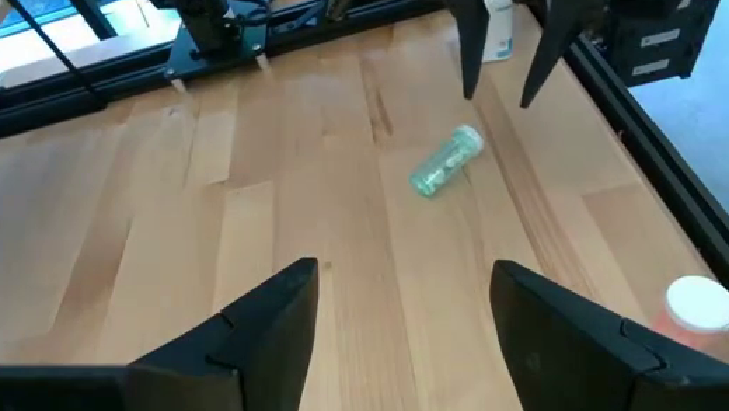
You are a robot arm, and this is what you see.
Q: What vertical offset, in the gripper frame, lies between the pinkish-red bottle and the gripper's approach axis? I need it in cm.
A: 5.8 centimeters down
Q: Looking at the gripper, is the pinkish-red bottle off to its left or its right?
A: Right
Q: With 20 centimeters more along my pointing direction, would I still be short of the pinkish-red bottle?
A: No
